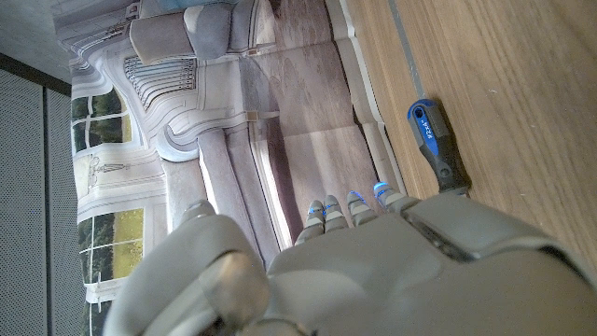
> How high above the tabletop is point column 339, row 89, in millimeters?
75 mm
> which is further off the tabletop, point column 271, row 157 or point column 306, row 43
point column 271, row 157
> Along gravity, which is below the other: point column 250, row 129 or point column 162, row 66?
point column 250, row 129
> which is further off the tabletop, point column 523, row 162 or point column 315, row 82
point column 315, row 82
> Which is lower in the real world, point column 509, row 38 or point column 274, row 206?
point column 509, row 38
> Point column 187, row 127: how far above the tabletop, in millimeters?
418 mm
